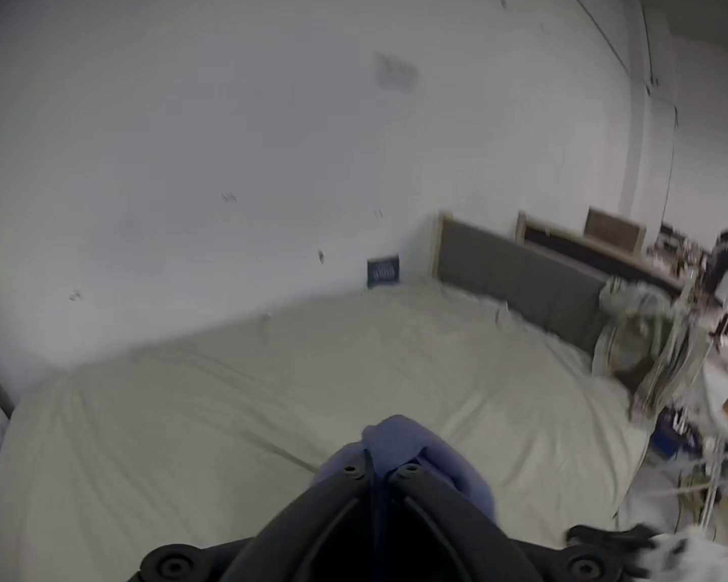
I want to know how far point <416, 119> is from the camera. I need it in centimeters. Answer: 114 centimeters
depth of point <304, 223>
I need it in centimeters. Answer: 108 centimeters
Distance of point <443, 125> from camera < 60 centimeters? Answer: no
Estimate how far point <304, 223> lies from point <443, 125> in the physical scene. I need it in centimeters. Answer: 83 centimeters
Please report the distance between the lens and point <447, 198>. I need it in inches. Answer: 56 inches
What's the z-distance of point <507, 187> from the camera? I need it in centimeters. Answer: 164 centimeters
